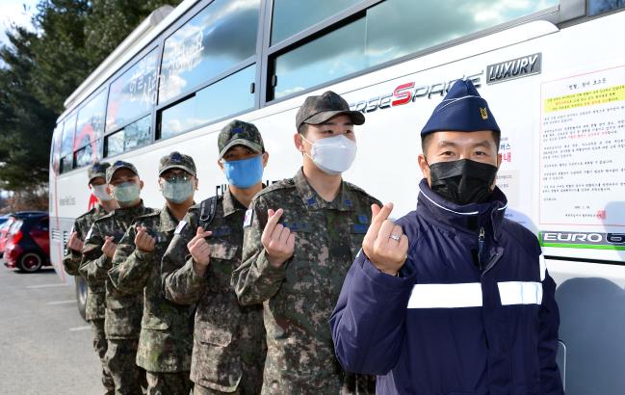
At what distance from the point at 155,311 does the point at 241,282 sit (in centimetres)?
145

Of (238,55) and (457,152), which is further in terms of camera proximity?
(238,55)

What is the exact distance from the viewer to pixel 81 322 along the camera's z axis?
25.1 feet

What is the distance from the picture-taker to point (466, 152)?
4.62ft

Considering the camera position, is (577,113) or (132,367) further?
(132,367)

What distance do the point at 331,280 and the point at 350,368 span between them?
2.46 feet

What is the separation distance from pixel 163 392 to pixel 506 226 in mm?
2490

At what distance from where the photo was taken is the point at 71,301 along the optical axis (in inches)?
372

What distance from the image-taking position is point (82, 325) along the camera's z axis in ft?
24.5

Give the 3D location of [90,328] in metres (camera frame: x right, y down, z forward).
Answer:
(-3.13, 1.83, 7.32)

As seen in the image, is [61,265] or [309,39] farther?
[61,265]

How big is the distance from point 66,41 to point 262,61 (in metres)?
21.8

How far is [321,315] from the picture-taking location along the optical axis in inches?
80.0

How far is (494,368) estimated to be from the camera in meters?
1.29

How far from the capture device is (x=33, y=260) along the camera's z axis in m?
13.6

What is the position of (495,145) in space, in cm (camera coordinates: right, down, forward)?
(51, -14, 145)

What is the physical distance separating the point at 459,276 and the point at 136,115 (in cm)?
525

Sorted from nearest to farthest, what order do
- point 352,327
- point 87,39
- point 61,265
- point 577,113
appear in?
point 352,327 → point 577,113 → point 61,265 → point 87,39

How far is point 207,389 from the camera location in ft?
8.52

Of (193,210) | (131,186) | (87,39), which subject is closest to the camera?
(193,210)

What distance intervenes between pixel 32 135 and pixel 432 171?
29.4 meters

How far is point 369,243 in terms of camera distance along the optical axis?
124 cm

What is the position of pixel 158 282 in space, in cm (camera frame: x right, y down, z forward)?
(-99, 55, 334)
